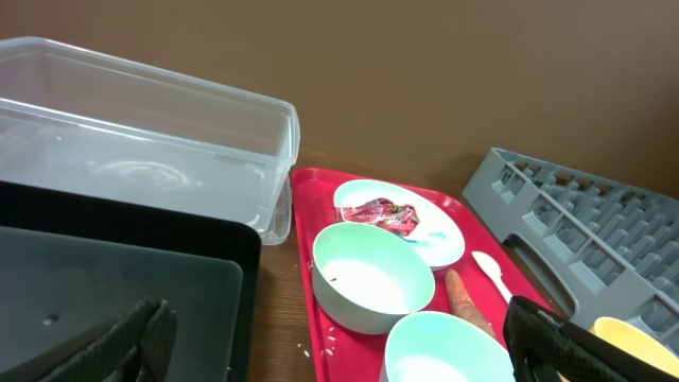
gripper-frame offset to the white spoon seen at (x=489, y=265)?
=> Right 19.8 cm, down 21.5 cm, forward 29.5 cm.
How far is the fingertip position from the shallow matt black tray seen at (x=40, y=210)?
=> About 31.8 cm.
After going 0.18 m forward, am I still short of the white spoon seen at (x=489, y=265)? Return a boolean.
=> True
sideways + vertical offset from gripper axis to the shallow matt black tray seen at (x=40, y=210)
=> Left 25.3 cm, down 6.9 cm.
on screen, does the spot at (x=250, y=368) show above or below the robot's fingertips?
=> Below.
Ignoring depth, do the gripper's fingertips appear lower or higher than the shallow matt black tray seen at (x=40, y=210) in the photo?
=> Lower.
